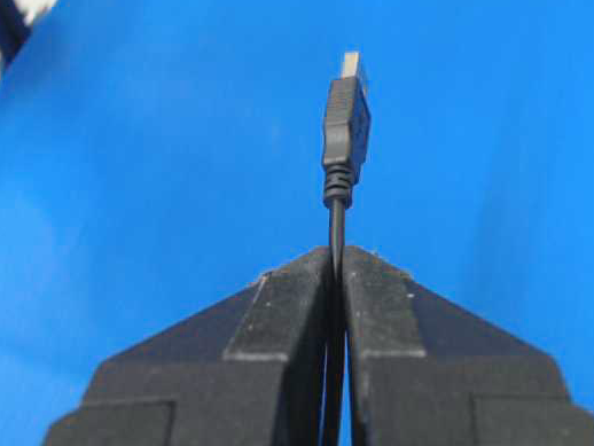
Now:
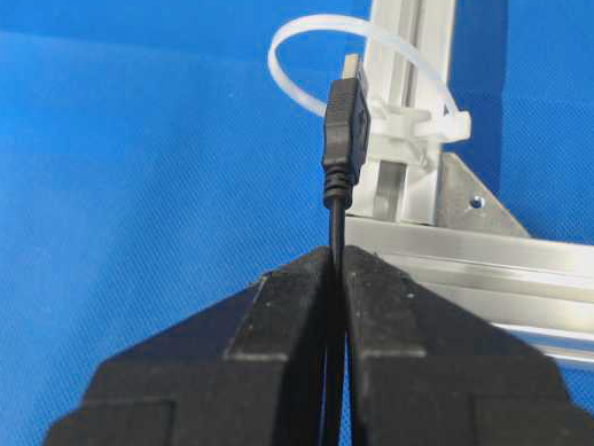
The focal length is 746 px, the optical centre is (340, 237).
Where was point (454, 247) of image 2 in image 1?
out of view
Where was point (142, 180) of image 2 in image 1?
out of view
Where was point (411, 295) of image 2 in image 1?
on the gripper
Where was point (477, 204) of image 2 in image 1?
out of view
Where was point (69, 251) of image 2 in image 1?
out of view
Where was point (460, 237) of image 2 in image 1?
out of view
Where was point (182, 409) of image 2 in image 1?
on the gripper
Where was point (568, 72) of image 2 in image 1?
out of view
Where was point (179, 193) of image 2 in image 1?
out of view
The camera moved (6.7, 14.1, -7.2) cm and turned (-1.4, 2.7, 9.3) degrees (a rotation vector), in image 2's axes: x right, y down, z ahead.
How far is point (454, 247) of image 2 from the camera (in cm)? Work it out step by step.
In image 1: out of view, so can't triangulate
Estimated depth ≈ 21.8 cm
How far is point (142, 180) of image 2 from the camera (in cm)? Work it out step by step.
In image 1: out of view, so can't triangulate
Estimated depth ≈ 26.2 cm
